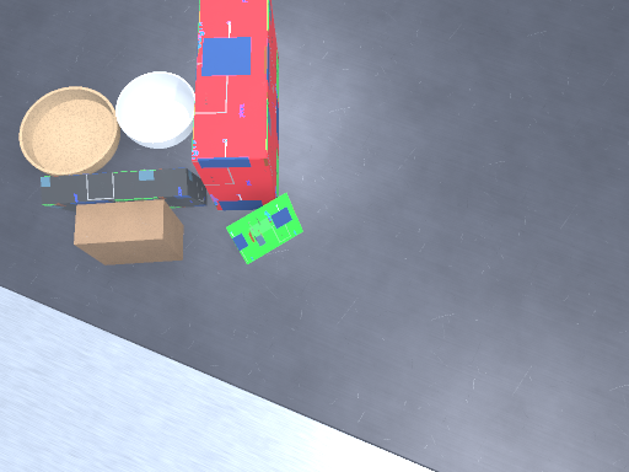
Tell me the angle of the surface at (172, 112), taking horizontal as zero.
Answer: 0 degrees.
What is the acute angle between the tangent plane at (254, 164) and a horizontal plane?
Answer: 88 degrees.
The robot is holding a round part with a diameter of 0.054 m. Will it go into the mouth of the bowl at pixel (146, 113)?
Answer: Yes.
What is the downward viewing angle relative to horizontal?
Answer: 72 degrees.
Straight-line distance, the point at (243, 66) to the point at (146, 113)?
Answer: 0.192 m.
